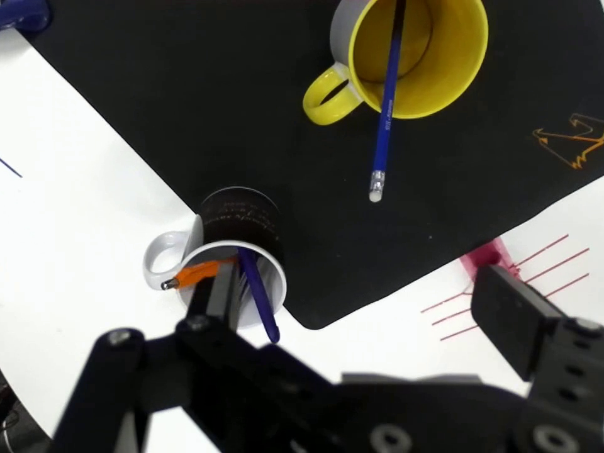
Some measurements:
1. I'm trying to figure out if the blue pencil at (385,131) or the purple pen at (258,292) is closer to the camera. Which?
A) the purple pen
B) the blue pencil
B)
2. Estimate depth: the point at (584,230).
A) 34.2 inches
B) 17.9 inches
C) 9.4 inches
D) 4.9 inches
B)
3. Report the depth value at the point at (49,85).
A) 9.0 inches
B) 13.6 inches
B)
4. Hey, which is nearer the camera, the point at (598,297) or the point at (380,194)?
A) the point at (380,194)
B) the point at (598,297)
A)
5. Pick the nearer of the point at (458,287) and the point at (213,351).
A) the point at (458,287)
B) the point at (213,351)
B)
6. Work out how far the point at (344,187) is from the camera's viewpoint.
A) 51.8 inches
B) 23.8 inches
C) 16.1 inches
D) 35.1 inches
C)
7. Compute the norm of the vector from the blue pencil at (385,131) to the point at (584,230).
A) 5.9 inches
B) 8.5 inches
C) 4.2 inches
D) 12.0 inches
D)
